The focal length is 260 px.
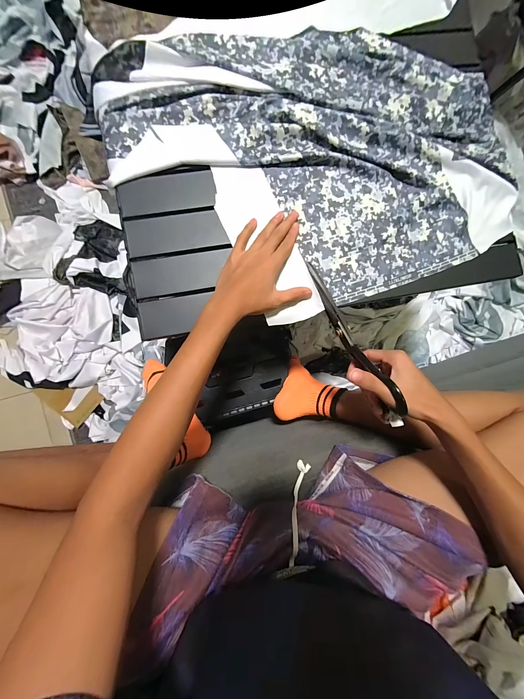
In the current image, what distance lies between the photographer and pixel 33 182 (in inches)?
30.80

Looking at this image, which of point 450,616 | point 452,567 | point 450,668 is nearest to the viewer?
point 450,668

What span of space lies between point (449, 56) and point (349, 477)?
710 millimetres

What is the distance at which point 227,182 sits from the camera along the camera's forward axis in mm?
385

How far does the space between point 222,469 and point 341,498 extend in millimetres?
206

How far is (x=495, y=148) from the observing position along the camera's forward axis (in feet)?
1.36

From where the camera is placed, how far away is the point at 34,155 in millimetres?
768

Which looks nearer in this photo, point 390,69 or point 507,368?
point 390,69

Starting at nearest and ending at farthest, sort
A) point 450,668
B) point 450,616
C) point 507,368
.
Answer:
point 450,668 < point 450,616 < point 507,368

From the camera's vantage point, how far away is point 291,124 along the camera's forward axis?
38.0 centimetres

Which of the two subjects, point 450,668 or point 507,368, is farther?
point 507,368

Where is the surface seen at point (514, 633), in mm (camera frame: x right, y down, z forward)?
(367, 413, 376)

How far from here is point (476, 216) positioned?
16.15 inches

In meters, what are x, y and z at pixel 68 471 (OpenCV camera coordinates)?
(-0.220, 0.139, 0.301)

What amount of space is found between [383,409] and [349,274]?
198 millimetres

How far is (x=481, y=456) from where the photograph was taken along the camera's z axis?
0.28 meters

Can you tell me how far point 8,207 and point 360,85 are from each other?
98.1 centimetres

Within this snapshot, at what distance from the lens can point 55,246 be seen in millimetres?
759

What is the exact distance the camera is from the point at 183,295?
39.4 cm

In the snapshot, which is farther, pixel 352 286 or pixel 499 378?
pixel 499 378

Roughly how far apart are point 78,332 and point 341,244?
27.75 inches

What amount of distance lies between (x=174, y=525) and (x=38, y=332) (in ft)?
2.24

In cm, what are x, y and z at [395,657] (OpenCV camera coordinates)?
(11.2, 25.8, 21.7)
